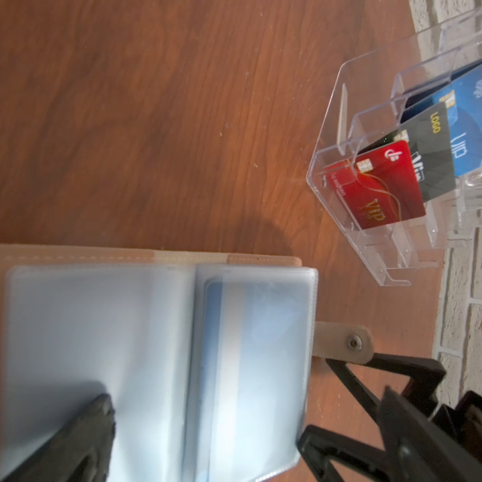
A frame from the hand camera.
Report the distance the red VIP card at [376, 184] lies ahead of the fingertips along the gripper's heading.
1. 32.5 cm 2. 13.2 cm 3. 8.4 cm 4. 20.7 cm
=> 2.
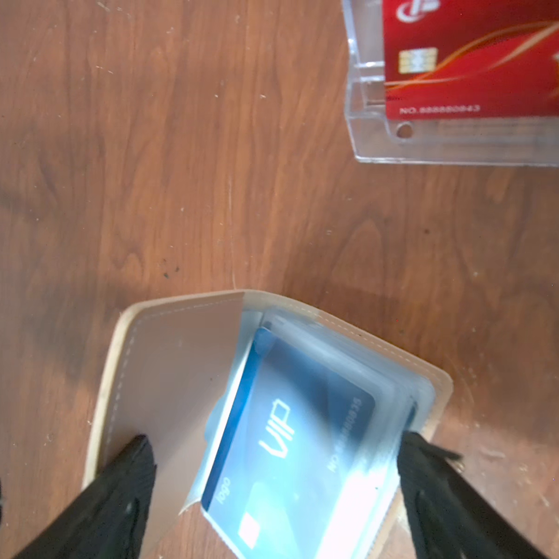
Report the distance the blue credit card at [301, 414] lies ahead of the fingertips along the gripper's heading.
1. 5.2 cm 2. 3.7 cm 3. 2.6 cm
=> 3.
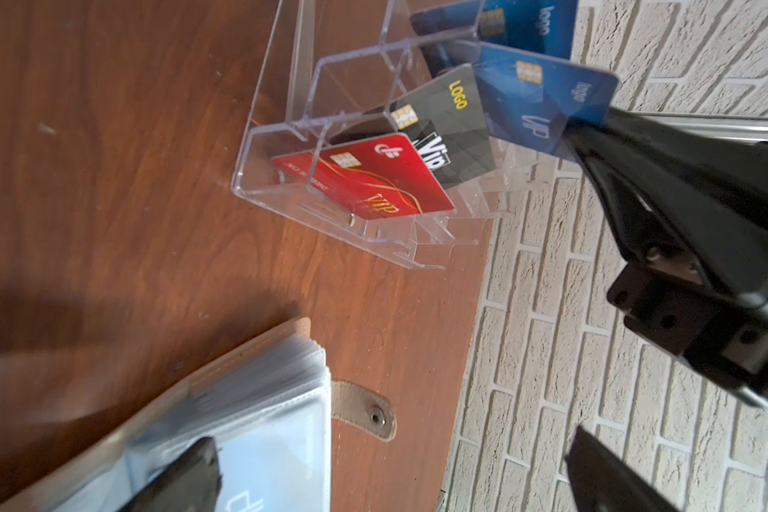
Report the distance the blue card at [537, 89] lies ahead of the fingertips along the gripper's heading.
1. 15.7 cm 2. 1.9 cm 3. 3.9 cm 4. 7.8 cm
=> 4.
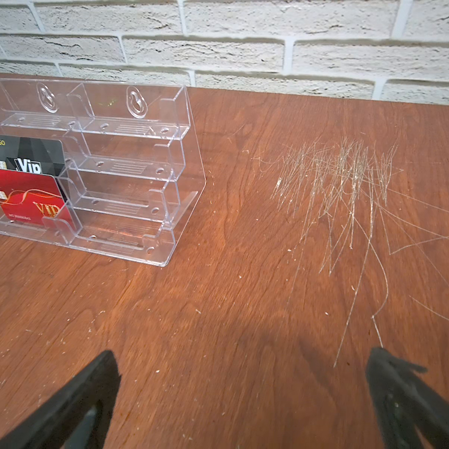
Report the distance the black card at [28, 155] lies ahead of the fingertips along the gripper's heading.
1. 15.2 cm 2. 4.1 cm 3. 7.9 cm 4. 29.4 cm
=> 1.
